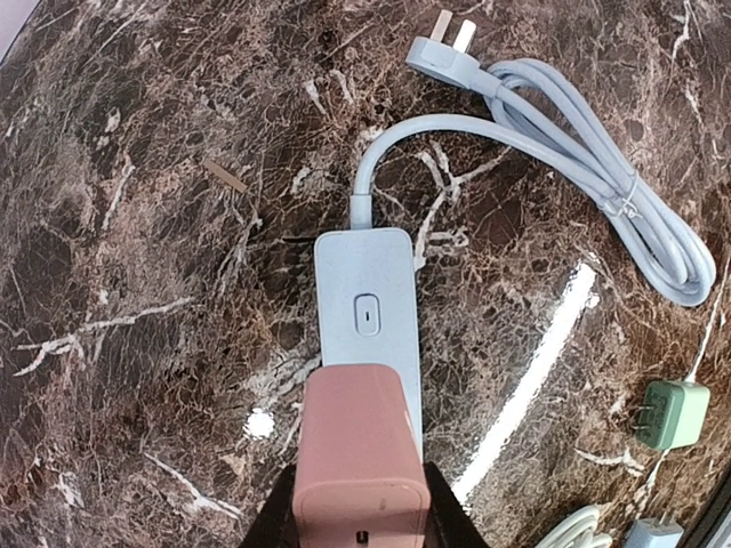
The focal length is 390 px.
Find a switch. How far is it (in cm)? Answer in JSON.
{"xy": [367, 303], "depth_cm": 17.1}
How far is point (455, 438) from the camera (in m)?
0.20
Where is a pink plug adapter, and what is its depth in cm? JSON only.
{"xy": [361, 491], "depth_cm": 6.8}
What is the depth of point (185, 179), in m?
0.20
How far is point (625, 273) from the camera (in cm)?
19.8
